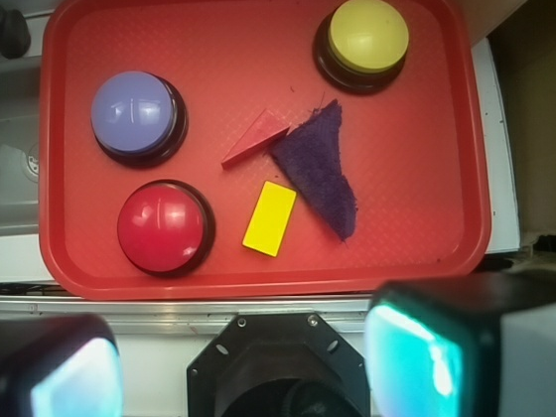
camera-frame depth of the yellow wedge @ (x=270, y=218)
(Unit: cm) Roughly 28.6 centimetres
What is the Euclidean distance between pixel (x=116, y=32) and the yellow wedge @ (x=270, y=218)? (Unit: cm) Roughly 23.6 centimetres
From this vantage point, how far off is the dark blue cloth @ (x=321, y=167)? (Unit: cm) Roughly 29.1 centimetres
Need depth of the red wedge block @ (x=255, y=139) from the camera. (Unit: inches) Roughly 10.9 inches
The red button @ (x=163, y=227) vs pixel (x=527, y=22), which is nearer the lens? The red button @ (x=163, y=227)
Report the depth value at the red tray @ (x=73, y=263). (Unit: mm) Roughly 272 millimetres
